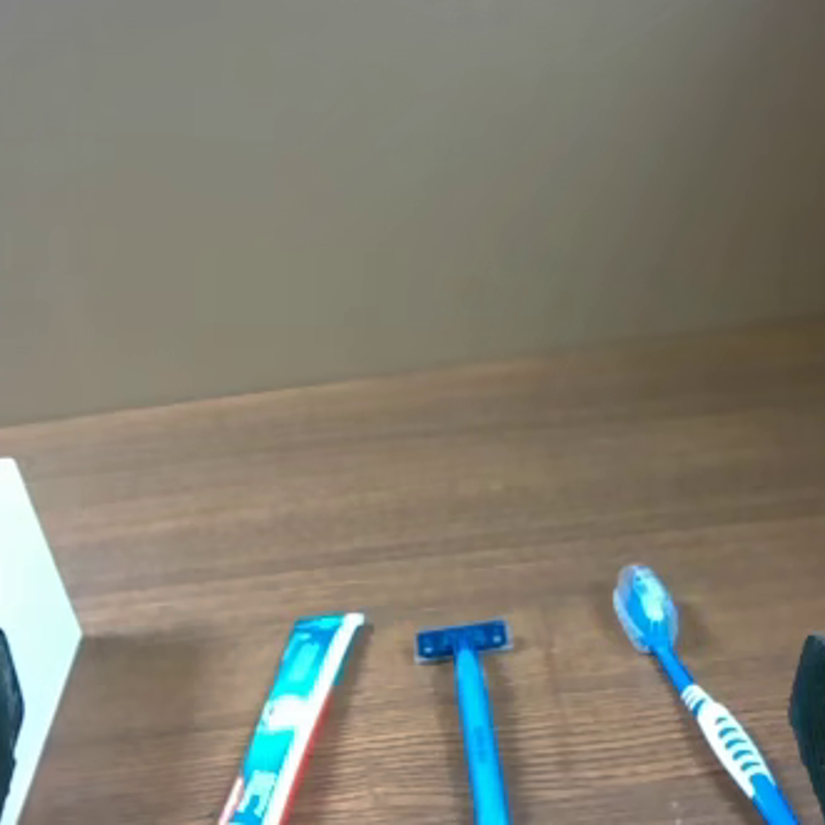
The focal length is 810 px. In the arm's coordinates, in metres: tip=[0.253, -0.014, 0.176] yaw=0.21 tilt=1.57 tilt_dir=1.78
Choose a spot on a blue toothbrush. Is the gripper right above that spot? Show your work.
Blue toothbrush: pixel (696, 706)
Going straight down, the gripper lands: below the image
Offset right in the image ≈ 0.083 m
Offset up in the image ≈ 0.156 m
Image right, in the arm's axes = (cos(yaw), sin(yaw)) = (cos(0.21), sin(0.21)) = (0.978, 0.208)
Image up, in the arm's axes = (-sin(yaw), cos(yaw)) = (-0.208, 0.978)
Move = offset right × image right + offset up × image up = 0.083 × (0.978, 0.208) + 0.156 × (-0.208, 0.978) = (0.049, 0.170) m
Target = tip + move = (0.253, -0.014) + (0.049, 0.170) = (0.302, 0.156) m
Length of the move = √(0.049² + 0.170²) = 0.177 m
Lined up (within 0.02 m)? 0.177 ≥ 0.02, so no
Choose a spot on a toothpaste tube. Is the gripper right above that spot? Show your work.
Toothpaste tube: pixel (295, 724)
Going straight down, the gripper lands: below the image
Offset right in the image ≈ -0.071 m
Offset up in the image ≈ 0.152 m
Image right, in the arm's axes = (cos(yaw), sin(yaw)) = (cos(0.21), sin(0.21)) = (0.978, 0.208)
Image up, in the arm's axes = (-sin(yaw), cos(yaw)) = (-0.208, 0.978)
Move = offset right × image right + offset up × image up = -0.071 × (0.978, 0.208) + 0.152 × (-0.208, 0.978) = (-0.101, 0.134) m
Target = tip + move = (0.253, -0.014) + (-0.101, 0.134) = (0.152, 0.120) m
Length of the move = √((-0.101)² + 0.134²) = 0.168 m
Lined up (within 0.02 m)? 0.168 ≥ 0.02, so no
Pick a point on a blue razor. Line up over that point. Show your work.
Blue razor: pixel (472, 701)
Going straight down, the gripper lands: below the image
Offset right in the image ≈ -0.002 m
Offset up in the image ≈ 0.159 m
Image right, in the arm's axes = (cos(yaw), sin(yaw)) = (cos(0.21), sin(0.21)) = (0.978, 0.208)
Image up, in the arm's axes = (-sin(yaw), cos(yaw)) = (-0.208, 0.978)
Move = offset right × image right + offset up × image up = -0.002 × (0.978, 0.208) + 0.159 × (-0.208, 0.978) = (-0.035, 0.155) m
Target = tip + move = (0.253, -0.014) + (-0.035, 0.155) = (0.218, 0.141) m
Length of the move = √((-0.035)² + 0.155²) = 0.159 m
Lined up already (within 0.02 m)? 0.159 ≥ 0.02, so no
